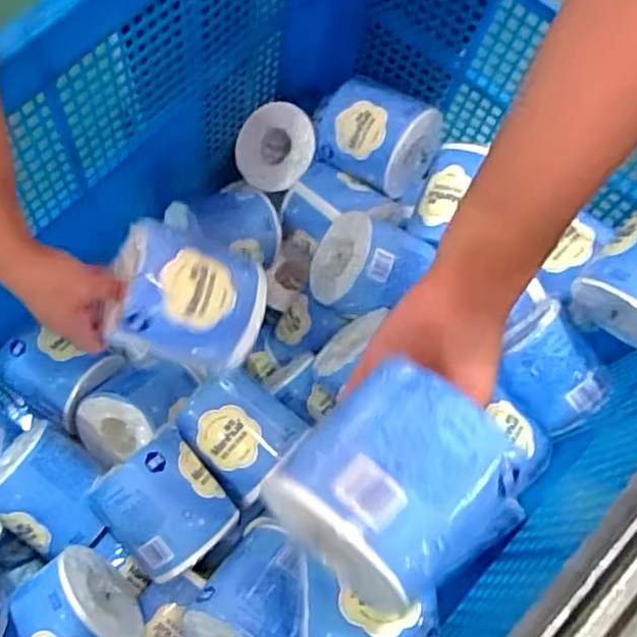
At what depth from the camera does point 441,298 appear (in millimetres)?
413

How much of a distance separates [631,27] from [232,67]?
48.3 cm

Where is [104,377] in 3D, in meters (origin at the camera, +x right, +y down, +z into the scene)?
(-0.231, 0.064, 0.677)

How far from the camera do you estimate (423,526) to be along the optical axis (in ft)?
1.068

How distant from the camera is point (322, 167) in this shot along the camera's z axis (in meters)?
0.832

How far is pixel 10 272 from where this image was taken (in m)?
0.442

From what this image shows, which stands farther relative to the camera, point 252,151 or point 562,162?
point 252,151

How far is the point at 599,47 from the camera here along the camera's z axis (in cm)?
35.2

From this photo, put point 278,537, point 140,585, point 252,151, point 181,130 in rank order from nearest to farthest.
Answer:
point 278,537 < point 140,585 < point 181,130 < point 252,151

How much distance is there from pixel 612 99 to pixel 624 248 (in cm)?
31.4

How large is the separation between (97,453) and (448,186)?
47.4cm

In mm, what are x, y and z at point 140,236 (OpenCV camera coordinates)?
(-140, -62, 504)

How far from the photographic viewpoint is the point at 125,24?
0.560m

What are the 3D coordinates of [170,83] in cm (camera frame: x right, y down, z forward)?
(-14.8, -22.8, 66.2)

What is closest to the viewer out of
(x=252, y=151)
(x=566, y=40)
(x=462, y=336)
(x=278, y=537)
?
(x=566, y=40)

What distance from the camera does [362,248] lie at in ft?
2.323

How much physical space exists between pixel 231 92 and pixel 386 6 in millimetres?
185

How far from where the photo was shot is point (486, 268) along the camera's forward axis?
0.402 metres

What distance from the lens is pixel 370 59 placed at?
0.833 meters

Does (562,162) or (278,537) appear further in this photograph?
(278,537)

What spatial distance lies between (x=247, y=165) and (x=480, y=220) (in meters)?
0.511

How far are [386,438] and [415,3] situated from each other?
560mm

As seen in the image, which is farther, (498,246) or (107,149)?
(107,149)
